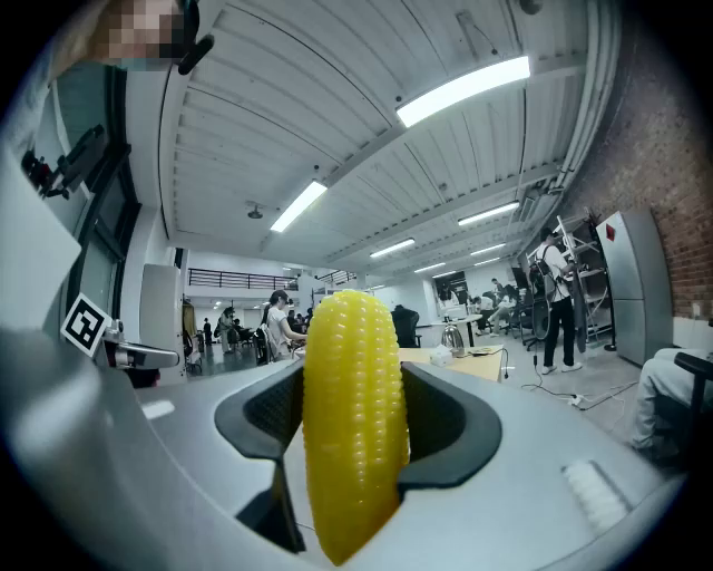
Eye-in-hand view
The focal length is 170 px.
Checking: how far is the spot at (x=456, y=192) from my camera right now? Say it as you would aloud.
Two hundred fifty centimetres.
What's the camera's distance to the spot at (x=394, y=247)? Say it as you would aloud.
Three hundred sixty-five centimetres.
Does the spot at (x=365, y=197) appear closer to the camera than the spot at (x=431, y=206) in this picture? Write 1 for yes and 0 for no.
1
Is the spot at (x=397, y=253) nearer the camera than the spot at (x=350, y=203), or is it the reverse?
The spot at (x=350, y=203).
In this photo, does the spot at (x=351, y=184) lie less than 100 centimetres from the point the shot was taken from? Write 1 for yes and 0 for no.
0
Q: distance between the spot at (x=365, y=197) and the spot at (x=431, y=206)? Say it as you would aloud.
One hundred thirty-two centimetres.
